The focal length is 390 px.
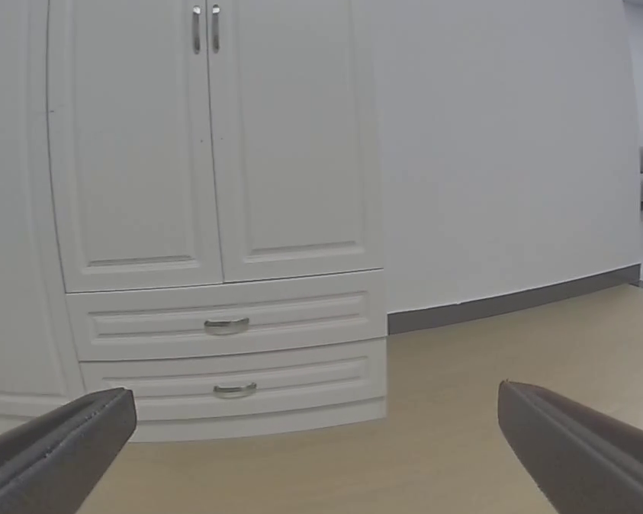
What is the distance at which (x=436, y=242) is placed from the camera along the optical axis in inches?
62.46

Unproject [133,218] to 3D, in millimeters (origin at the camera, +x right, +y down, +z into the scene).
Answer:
(-436, -81, 860)

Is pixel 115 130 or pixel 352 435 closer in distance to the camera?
pixel 115 130

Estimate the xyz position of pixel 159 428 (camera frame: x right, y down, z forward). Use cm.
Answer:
(-42.9, 46.9, 99.3)

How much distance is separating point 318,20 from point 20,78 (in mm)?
743

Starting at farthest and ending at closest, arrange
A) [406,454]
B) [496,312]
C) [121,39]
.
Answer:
[496,312] → [406,454] → [121,39]

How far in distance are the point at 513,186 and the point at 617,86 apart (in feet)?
2.831

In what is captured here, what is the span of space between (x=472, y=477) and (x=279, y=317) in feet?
1.914

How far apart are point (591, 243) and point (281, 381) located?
1644 millimetres

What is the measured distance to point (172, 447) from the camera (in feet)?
3.244

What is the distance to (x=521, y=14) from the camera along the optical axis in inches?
56.93

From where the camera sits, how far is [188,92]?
0.820m

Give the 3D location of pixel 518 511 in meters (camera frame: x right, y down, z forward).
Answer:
(0.398, 0.530, 0.704)

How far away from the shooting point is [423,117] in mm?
1470

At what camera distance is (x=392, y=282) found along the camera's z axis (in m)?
1.583

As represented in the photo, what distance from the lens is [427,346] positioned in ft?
4.933

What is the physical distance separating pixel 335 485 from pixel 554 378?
0.776m

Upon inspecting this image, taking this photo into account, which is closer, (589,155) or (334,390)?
(334,390)

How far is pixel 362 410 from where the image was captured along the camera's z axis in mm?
1065

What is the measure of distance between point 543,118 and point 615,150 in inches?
19.99

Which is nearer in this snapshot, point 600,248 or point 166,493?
point 166,493

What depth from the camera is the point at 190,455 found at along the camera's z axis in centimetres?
96.2

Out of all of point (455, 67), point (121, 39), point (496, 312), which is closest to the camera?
point (121, 39)
